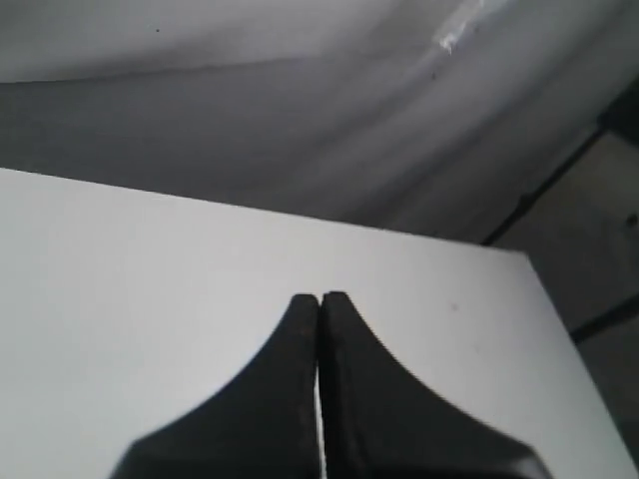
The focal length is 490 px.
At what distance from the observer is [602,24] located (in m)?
1.012

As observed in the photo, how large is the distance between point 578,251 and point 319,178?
3.087 ft

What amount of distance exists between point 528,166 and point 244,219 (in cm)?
104.2

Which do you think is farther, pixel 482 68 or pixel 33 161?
pixel 482 68

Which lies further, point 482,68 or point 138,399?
point 482,68

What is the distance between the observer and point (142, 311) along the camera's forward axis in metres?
0.522

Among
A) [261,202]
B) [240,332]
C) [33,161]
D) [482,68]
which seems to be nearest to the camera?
[240,332]

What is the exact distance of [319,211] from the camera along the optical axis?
4.053 ft

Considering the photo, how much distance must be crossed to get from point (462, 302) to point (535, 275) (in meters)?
0.264

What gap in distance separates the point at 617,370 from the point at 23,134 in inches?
60.68

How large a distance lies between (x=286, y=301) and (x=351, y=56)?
0.465 m

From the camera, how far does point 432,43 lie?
2.963 ft

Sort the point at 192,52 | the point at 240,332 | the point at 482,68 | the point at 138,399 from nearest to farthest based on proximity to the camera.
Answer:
the point at 138,399 < the point at 240,332 < the point at 192,52 < the point at 482,68

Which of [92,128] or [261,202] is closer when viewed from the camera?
[92,128]

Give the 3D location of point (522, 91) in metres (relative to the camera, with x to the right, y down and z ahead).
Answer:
(0.460, -0.283, 1.111)

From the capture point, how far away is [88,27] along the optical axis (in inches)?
26.20

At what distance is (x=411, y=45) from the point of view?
0.890 metres

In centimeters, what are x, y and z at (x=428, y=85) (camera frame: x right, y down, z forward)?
(22.3, -26.5, 98.9)

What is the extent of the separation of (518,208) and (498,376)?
93.6cm

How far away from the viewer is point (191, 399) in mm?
491

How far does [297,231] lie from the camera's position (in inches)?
28.31

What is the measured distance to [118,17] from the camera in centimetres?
66.8

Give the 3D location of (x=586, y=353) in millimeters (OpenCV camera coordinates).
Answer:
(789, 401, 1457)
